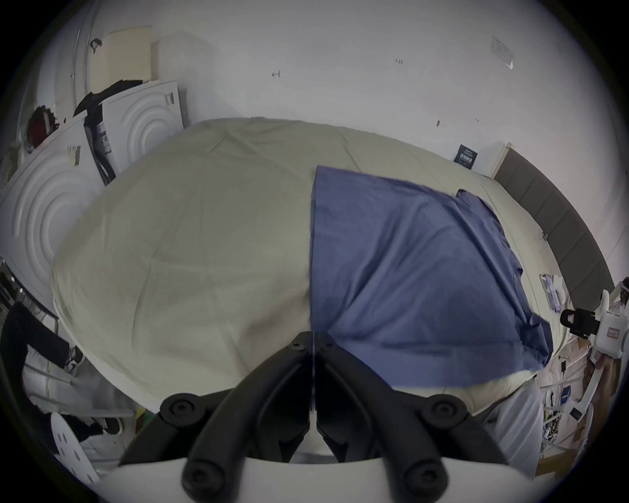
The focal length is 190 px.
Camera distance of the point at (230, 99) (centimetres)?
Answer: Approx. 80.0 cm
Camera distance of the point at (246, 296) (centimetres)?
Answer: Approx. 22.0 cm
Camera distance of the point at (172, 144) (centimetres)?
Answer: Approx. 52.4 cm
